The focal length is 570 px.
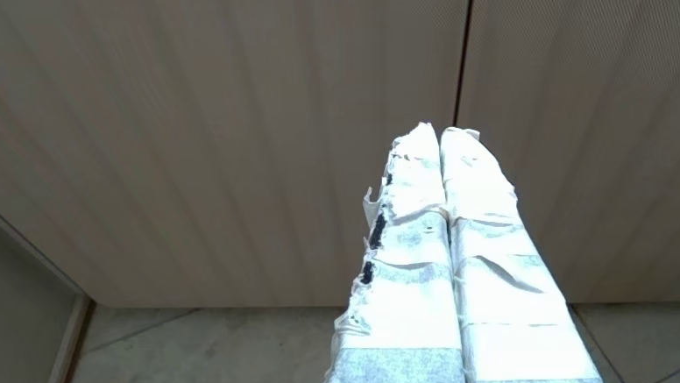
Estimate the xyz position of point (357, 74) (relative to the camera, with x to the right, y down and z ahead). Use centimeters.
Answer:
(1.4, -7.9, 38.7)

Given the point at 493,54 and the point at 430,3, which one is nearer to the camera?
the point at 430,3

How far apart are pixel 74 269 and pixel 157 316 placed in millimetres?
170

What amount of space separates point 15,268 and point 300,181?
0.395 meters

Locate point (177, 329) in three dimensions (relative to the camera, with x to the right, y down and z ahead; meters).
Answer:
(-0.219, 0.190, 0.802)

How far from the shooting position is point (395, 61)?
1.231 feet

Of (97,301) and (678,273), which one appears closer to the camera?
(678,273)

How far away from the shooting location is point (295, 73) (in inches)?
15.30

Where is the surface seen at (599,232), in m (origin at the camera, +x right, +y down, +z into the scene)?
(0.267, 0.042, 0.560)

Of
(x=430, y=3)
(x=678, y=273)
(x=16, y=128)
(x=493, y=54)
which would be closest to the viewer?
(x=430, y=3)

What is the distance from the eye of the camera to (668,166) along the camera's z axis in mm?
459

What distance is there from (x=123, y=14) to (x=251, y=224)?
0.259 metres

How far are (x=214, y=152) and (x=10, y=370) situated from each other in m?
0.414

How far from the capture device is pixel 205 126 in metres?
0.443

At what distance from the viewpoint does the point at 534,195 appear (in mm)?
506

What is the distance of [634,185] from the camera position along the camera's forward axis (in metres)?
0.487

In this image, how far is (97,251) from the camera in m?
0.634

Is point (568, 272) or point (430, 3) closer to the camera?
point (430, 3)

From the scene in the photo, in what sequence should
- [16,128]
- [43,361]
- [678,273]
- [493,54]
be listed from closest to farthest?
[493,54], [16,128], [678,273], [43,361]

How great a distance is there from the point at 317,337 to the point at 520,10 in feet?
1.832

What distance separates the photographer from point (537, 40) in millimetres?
352

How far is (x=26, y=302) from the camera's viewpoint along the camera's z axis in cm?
70.2

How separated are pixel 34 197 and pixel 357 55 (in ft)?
1.151
